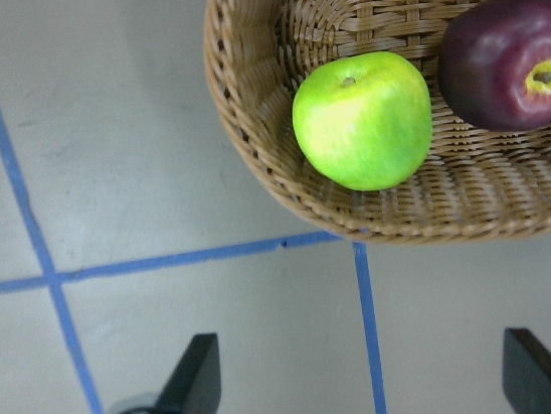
Q1. Shift the hand to face the red apple near (x=515, y=56): how much over and up or down?
1. left by 88 mm, down by 108 mm
2. left by 88 mm, up by 108 mm
3. right by 88 mm, down by 108 mm
4. right by 88 mm, up by 108 mm
A1. 4. right by 88 mm, up by 108 mm

Q2. Determine the axial distance between the fingertips and the red apple near (x=515, y=56).
1. 98 mm
2. 396 mm
3. 197 mm
4. 49 mm
A2. 1. 98 mm

